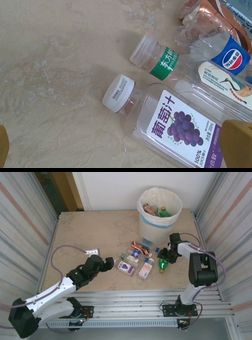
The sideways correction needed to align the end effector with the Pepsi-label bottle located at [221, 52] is 13.6 cm right.
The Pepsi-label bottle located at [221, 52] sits 26.1 cm from the camera.
